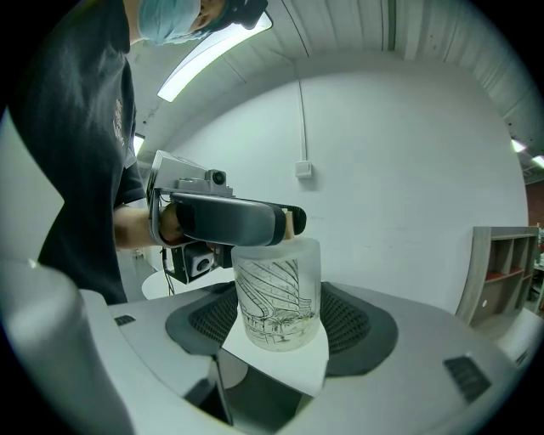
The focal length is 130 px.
Going straight from the surface at <212, 253> to the surface at <325, 243> covers 653 mm.
Of the pair the surface at <212, 253> and the surface at <216, 314>, the one farther out is the surface at <212, 253>.
Along the camera's viewing axis, the surface at <325, 243> is 675 mm out.
Comparing the surface at <205, 296> with the surface at <216, 158>, the object at greater depth is the surface at <216, 158>.
The surface at <232, 215> lies at roughly 68 mm from the camera.
The image puts the surface at <248, 318> at a depth of 88 mm.
